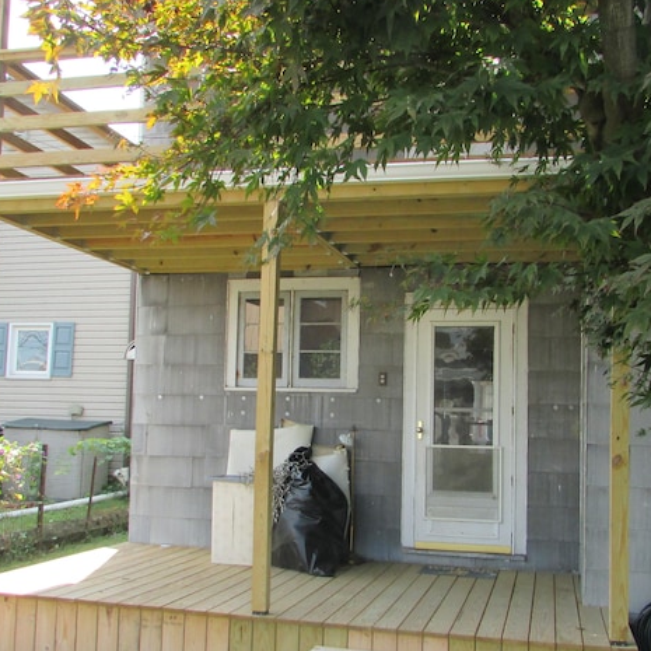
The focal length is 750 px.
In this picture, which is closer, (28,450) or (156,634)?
(156,634)

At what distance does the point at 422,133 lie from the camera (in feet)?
6.87

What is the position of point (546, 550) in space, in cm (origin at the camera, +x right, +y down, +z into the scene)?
(156, 159, 517)

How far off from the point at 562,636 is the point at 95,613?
2.56 m

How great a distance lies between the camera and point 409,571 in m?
5.12

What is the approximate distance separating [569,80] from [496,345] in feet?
11.2

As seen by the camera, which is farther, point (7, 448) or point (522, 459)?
point (7, 448)

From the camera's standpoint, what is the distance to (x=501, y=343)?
17.9 feet

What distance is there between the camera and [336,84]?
2551 millimetres

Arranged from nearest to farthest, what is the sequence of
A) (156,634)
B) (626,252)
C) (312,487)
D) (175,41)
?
(626,252)
(175,41)
(156,634)
(312,487)

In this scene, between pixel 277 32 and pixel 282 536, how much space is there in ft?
11.9

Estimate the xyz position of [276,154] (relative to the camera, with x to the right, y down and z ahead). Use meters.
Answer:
(-0.16, -0.57, 2.56)

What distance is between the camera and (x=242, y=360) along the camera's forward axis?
6039 millimetres

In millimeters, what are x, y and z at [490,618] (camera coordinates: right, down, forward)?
(891, 1578, 3944)

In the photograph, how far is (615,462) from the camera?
366 cm

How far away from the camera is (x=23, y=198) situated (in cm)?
459

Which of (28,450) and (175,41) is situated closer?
(175,41)

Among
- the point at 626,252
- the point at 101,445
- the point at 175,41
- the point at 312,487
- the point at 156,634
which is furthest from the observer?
the point at 101,445

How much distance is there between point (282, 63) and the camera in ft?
8.14

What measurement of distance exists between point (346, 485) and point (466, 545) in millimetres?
973

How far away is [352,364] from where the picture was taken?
18.9 feet

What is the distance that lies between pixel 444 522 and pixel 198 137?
3.63 m

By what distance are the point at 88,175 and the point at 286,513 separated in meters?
2.48
